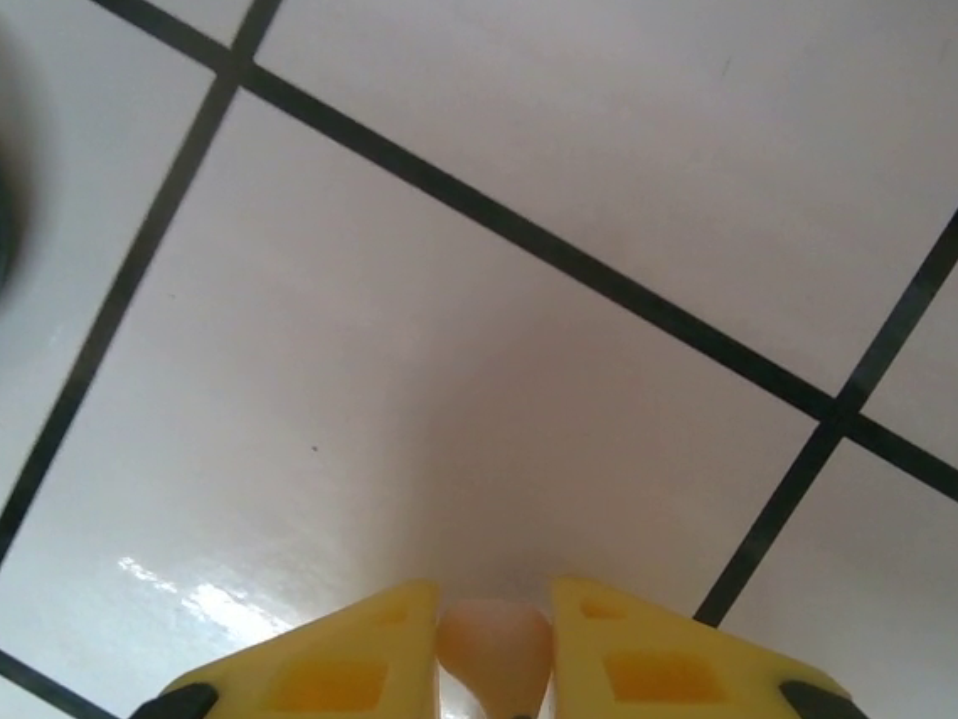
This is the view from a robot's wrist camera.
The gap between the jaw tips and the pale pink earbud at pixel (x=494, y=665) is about 0.7 cm.
